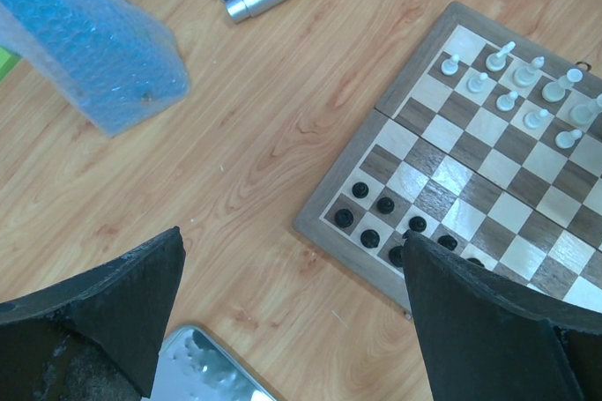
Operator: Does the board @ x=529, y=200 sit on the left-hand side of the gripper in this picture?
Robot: nope
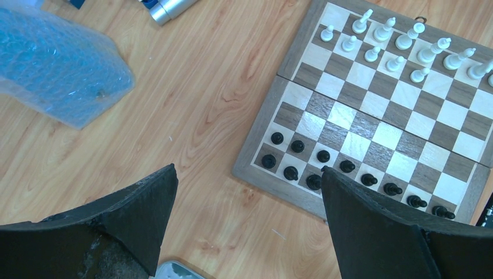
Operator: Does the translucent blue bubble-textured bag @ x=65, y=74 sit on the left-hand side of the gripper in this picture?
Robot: yep
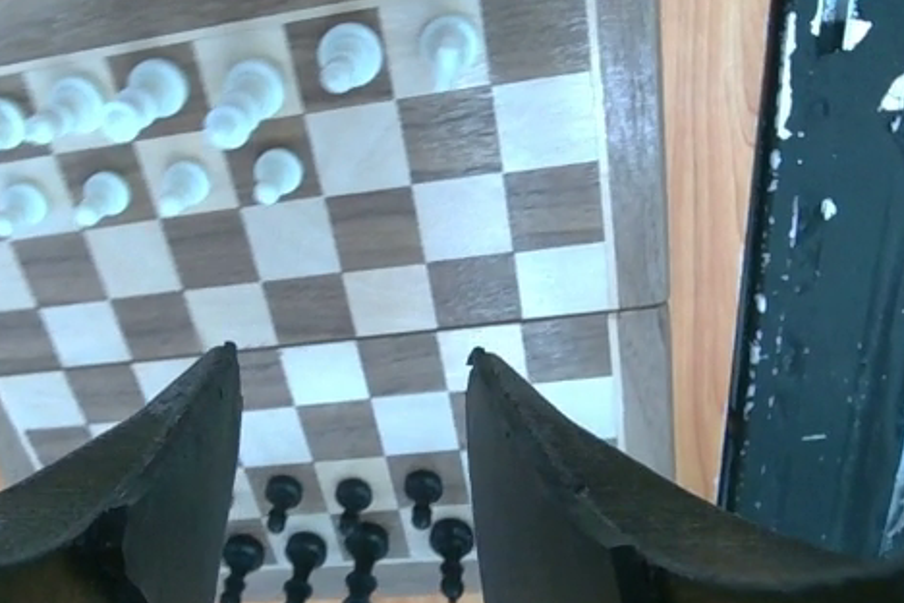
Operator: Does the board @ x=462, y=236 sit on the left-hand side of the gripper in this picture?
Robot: nope
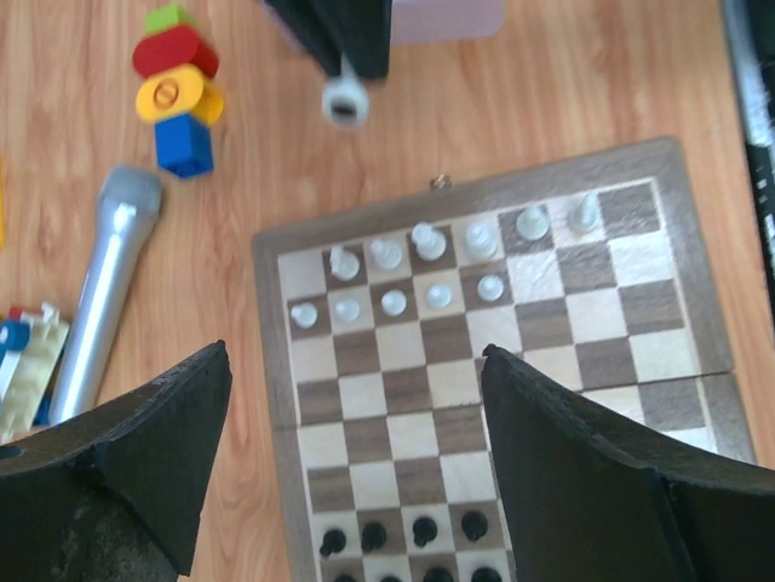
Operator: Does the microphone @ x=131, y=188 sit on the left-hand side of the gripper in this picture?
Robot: yep
